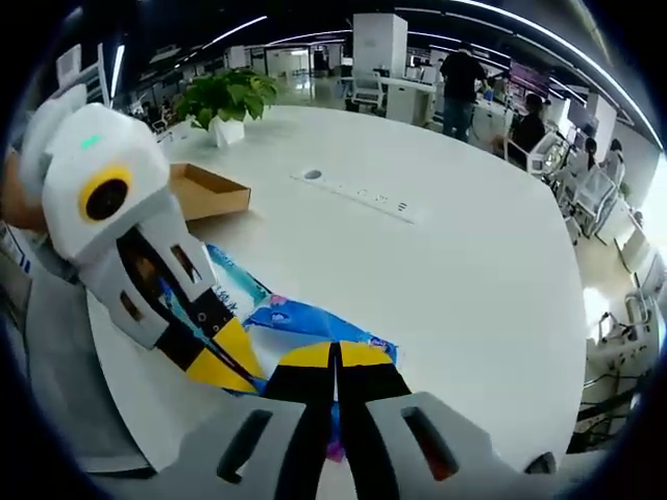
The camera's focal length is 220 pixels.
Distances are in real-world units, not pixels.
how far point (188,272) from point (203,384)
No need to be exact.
0.18 m
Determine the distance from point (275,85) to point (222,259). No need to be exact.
0.70 m
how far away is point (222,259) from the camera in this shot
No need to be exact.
0.27 m
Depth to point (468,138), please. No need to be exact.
2.07 m
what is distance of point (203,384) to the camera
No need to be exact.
0.19 m
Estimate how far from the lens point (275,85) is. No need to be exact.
0.62 m
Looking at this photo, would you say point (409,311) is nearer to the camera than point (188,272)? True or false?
False
